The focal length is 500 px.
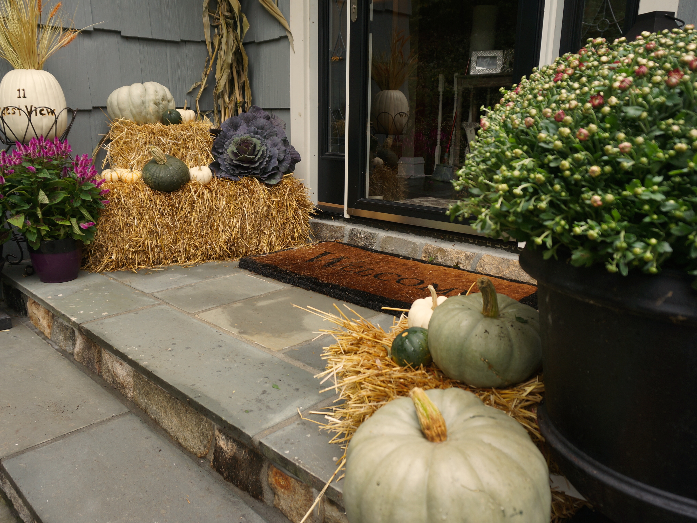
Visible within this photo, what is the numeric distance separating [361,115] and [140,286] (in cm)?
161

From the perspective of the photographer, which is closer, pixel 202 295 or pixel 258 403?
pixel 258 403

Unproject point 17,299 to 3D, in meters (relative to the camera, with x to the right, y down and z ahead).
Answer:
(-1.76, 0.20, 2.58)

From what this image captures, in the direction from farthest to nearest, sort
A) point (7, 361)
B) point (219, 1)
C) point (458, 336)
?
1. point (219, 1)
2. point (7, 361)
3. point (458, 336)

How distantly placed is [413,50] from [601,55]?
2236mm

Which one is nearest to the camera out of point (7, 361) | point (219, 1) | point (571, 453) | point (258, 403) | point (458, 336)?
point (571, 453)

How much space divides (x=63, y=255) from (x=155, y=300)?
595 millimetres

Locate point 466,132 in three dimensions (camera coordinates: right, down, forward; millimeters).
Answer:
(680, -749, 2963)

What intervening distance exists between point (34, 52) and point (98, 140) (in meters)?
0.65

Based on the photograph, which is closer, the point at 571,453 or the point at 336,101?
the point at 571,453

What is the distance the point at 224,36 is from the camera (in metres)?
3.58

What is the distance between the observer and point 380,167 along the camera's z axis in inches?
125

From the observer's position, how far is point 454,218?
1.10 metres

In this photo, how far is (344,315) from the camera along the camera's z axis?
2076 mm

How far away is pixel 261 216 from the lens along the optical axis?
9.87 feet

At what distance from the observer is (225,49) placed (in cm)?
360

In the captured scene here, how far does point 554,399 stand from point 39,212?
2327 millimetres

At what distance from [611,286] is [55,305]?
7.11 ft

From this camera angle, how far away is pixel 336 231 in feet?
10.6

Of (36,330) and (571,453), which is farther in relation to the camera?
(36,330)

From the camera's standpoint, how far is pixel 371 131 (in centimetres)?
311

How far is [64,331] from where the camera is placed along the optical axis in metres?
2.11

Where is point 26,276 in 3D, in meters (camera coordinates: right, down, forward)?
(-1.71, 0.08, 2.58)
